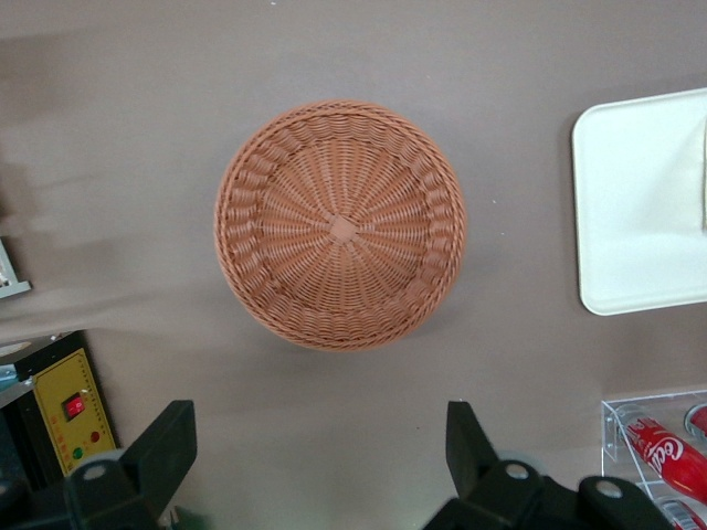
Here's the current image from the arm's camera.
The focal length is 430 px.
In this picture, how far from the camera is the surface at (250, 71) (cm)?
52.2 centimeters
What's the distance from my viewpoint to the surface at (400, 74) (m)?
0.520 meters
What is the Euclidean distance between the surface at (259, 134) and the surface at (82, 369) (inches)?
15.5 inches
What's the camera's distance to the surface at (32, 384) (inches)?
19.1 inches
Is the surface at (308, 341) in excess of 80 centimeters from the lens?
nope
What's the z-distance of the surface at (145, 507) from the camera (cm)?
8.7 centimeters
